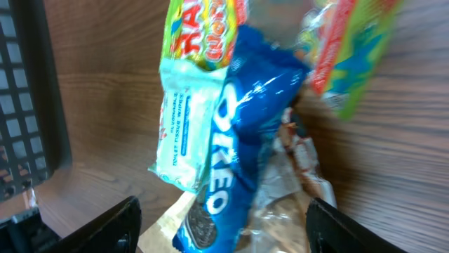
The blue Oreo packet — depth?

12.6 centimetres

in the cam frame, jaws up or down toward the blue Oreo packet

up

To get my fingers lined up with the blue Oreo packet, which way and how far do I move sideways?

2.4 centimetres right

